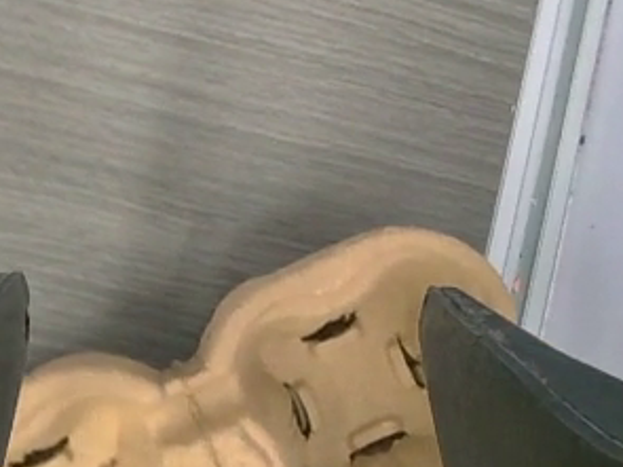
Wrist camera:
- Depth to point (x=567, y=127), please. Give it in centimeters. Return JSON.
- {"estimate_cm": 38.7}
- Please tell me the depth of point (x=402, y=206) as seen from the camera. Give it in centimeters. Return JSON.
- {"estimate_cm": 33.7}
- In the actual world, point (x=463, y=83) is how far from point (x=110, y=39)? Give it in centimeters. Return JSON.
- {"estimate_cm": 14.4}
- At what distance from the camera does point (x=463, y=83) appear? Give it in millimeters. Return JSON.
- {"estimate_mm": 345}
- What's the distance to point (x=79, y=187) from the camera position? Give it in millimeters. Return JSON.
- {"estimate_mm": 307}
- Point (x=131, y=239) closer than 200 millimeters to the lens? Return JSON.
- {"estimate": false}
